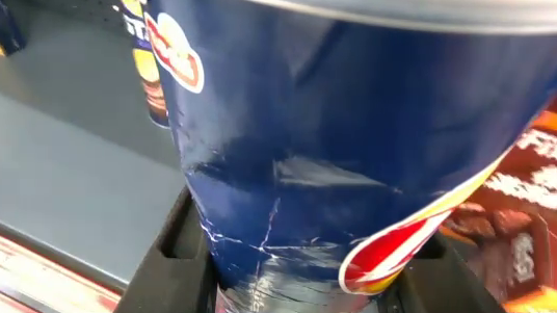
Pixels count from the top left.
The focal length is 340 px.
Query: Tell me how far into the scene the surface at (73, 79) sits, measured from the camera. Report lengths in cm.
Result: 42.2 centimetres.
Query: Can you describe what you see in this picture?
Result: A dark blue, creased cylindrical container with a red and yellow design fills most of the close-up view between dark gripper fingers, with a grey surface, another blue container and colourful brown packaging behind it.
Query: Given the surface at (459, 312) and the surface at (53, 209), return the one farther from the camera.
Result: The surface at (53, 209).
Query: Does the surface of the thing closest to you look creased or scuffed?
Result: Yes, it does.
Query: How much greater is the camera distance to the surface at (4, 199) than to the chip can at (352, 157) in cm?
Result: 26.2 centimetres.
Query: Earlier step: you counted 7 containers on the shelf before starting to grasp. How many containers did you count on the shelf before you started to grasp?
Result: 7 containers
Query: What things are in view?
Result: A large blue container, dark gripper fingers, a smaller blue container, a grey surface and brown packaging with white lettering.
